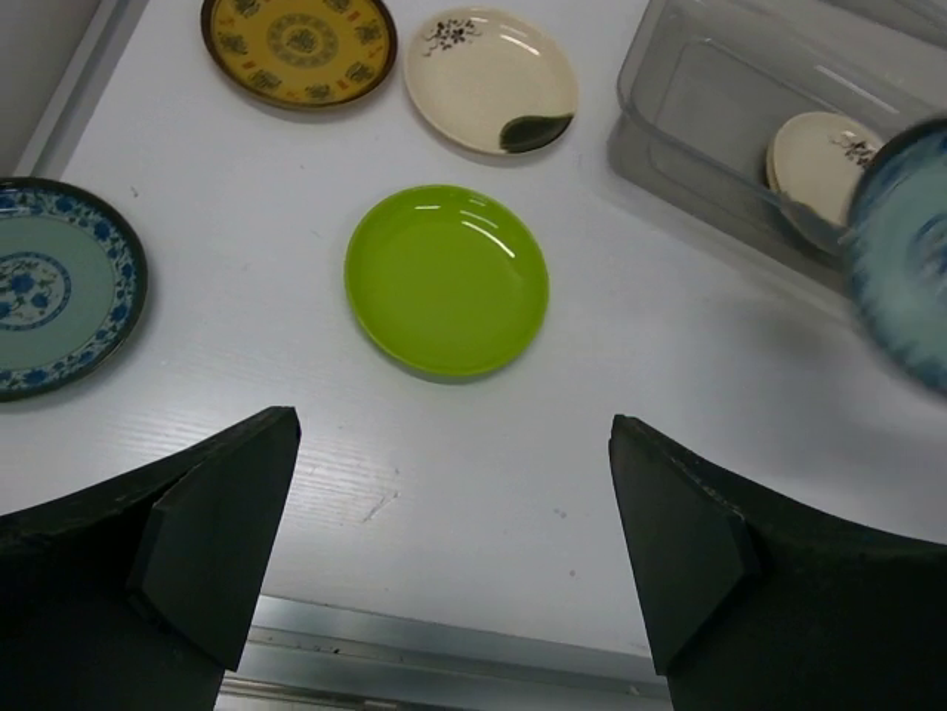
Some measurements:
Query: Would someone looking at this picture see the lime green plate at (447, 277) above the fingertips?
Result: Yes.
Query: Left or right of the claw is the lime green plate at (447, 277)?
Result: That's left.
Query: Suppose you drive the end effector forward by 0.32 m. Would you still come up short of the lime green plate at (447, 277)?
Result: No
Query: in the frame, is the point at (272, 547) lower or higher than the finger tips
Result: The point at (272, 547) is lower in the frame.
